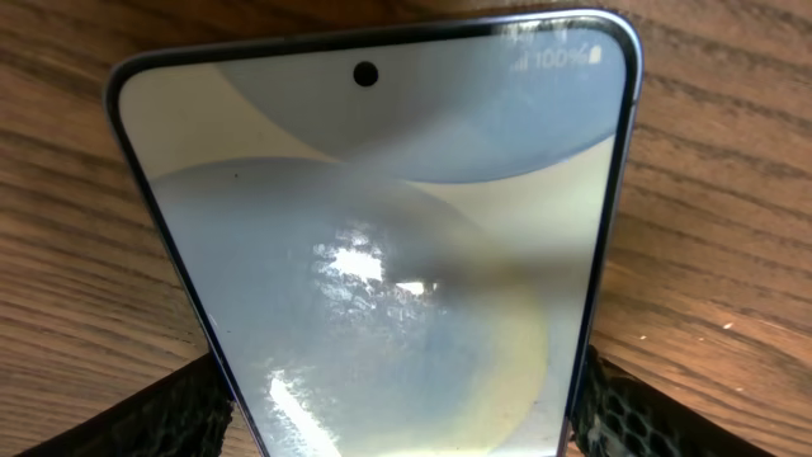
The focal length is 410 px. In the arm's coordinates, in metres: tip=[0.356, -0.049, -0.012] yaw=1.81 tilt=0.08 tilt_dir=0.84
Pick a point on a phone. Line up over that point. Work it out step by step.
Phone: pixel (378, 166)
Where the gripper would land: (402, 375)
Gap right in the picture ≈ -0.003 m
Gap up in the picture ≈ 0.053 m
Picture right, in the arm's axes = (cos(yaw), sin(yaw)) = (cos(1.81), sin(1.81)) = (-0.237, 0.972)
Picture up, in the arm's axes = (-sin(yaw), cos(yaw)) = (-0.972, -0.237)
Move = gap right × picture right + gap up × picture up = -0.003 × (-0.237, 0.972) + 0.053 × (-0.972, -0.237) = (-0.051, -0.015) m
New position = tip + move = (0.356, -0.049) + (-0.051, -0.015) = (0.305, -0.064) m
Distance to move = √((-0.051)² + (-0.015)²) = 0.053 m
Lined up before the move (within 0.02 m)? 0.053 ≥ 0.02, so no
